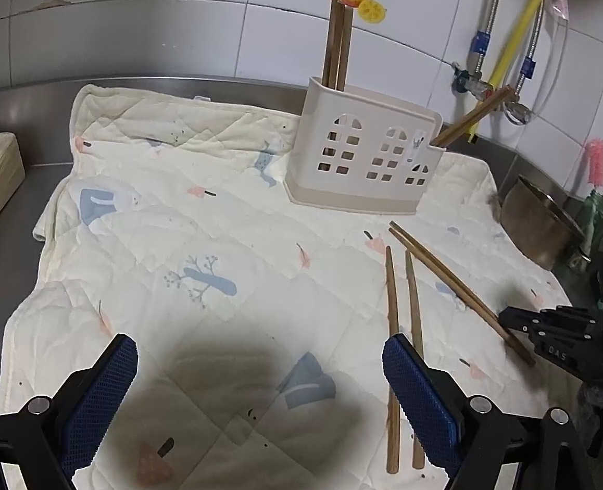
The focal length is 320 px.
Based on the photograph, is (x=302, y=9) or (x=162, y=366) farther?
(x=302, y=9)

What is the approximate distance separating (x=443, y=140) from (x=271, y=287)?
283 mm

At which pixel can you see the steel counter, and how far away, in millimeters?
(33, 187), 294 millimeters

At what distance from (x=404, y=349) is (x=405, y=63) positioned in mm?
484

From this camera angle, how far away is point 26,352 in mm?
145

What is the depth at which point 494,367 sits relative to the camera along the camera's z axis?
0.255 m

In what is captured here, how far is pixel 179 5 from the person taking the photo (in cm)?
29.6

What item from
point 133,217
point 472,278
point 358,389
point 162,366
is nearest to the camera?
point 162,366

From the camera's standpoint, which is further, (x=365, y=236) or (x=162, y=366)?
(x=365, y=236)

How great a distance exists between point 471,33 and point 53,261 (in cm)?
67.5

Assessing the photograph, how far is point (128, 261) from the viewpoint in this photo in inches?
9.52

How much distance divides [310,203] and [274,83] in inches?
6.80

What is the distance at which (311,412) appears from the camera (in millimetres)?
191

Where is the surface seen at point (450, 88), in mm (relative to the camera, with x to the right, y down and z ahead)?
(276, -277, 484)

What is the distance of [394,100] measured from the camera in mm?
380

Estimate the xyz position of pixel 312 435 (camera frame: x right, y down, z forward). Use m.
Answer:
(0.010, 0.119, 0.178)

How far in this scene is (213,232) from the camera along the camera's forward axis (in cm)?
30.0

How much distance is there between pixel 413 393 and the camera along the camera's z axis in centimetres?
8.8
